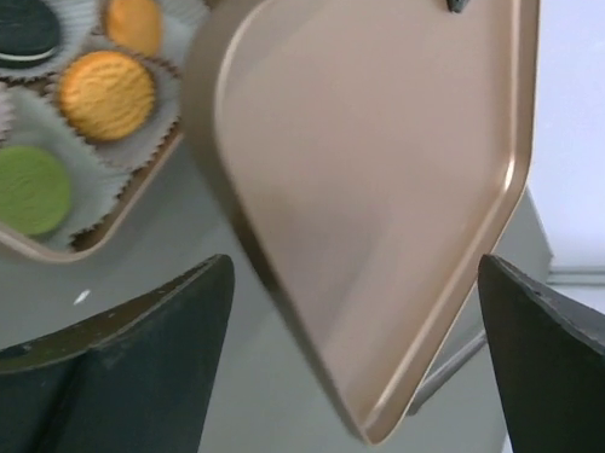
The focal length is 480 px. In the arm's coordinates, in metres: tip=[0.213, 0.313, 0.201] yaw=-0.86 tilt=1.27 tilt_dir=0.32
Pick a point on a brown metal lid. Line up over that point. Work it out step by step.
Brown metal lid: at (359, 115)
Spot straight below the gripper: (328, 264)
Gap right in the image ≈ -0.008 m, after correcting for the viewing angle (in raw pixels, the point is right of the landing spot)
Gap up in the image ≈ 0.045 m
Image right, in the arm's axes = (cos(yaw), sin(yaw)) = (cos(-0.86), sin(-0.86)) = (0.652, -0.758)
Image up, in the arm's axes = (-sin(yaw), cos(yaw)) = (0.758, 0.652)
Move = gap right × image right + gap up × image up = -0.008 × (0.652, -0.758) + 0.045 × (0.758, 0.652) = (0.029, 0.035) m
New position = tip + move = (0.213, 0.313) + (0.029, 0.035) = (0.242, 0.348) m
Length of the move = √(0.029² + 0.035²) = 0.045 m
Lined up before the move (within 0.02 m)? 0.045 ≥ 0.02, so no
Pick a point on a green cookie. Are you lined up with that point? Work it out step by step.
Green cookie: at (23, 181)
Spot straight below the gripper: (328, 264)
Gap right in the image ≈ -0.046 m
Gap up in the image ≈ 0.043 m
Image right, in the arm's axes = (cos(yaw), sin(yaw)) = (cos(-0.86), sin(-0.86)) = (0.652, -0.758)
Image up, in the arm's axes = (-sin(yaw), cos(yaw)) = (0.758, 0.652)
Move = gap right × image right + gap up × image up = -0.046 × (0.652, -0.758) + 0.043 × (0.758, 0.652) = (0.003, 0.063) m
New position = tip + move = (0.213, 0.313) + (0.003, 0.063) = (0.216, 0.376) m
Length of the move = √(0.003² + 0.063²) = 0.063 m
Lined up (within 0.02 m)? 0.063 ≥ 0.02, so no
